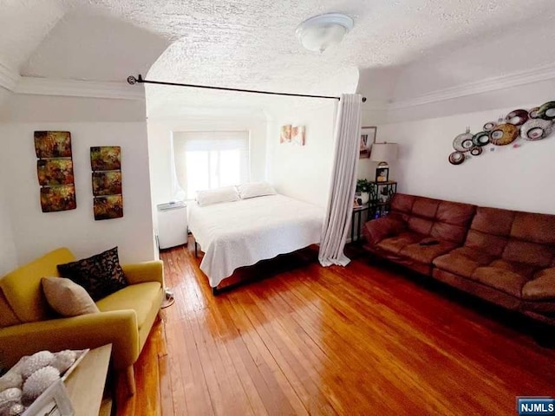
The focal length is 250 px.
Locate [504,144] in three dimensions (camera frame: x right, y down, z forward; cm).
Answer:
(244, -69, 267)

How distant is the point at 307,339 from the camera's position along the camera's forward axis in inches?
80.7

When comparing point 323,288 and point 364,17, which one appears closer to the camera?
point 364,17

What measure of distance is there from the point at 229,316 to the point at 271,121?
12.6ft

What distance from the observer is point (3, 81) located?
1.54 metres

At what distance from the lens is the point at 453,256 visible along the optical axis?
8.41 feet

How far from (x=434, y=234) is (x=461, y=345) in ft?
4.71

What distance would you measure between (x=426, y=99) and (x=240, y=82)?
7.65 ft

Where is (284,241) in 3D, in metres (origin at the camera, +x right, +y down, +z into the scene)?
(0.09, 0.41, 3.07)

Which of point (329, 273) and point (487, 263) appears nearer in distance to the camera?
point (487, 263)

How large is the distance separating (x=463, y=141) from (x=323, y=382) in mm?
3063

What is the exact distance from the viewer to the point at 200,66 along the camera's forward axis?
2438 mm

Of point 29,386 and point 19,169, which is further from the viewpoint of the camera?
point 19,169

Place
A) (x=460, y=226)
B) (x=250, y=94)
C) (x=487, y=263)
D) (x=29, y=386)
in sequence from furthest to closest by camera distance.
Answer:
(x=250, y=94)
(x=460, y=226)
(x=487, y=263)
(x=29, y=386)

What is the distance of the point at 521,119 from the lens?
8.26 ft

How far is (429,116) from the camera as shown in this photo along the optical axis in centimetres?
328

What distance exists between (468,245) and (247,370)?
268cm

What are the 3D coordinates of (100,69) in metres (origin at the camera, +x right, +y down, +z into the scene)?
(-1.30, -1.02, 1.83)

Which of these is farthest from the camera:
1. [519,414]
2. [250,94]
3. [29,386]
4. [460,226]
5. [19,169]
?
[250,94]

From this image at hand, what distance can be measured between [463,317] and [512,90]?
227cm

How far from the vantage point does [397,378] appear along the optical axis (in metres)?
1.69

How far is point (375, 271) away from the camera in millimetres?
3166

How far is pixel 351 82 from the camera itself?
3.02 metres
